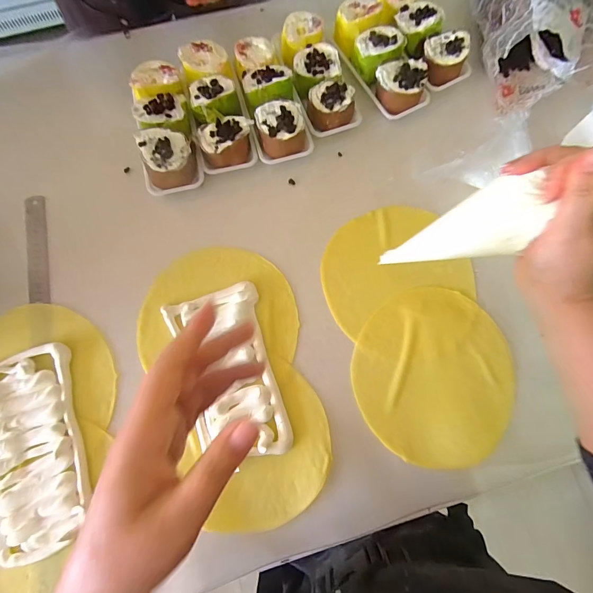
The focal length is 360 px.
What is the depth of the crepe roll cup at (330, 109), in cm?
52.3
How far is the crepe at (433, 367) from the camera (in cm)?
46.4
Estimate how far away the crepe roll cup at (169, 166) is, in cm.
49.7
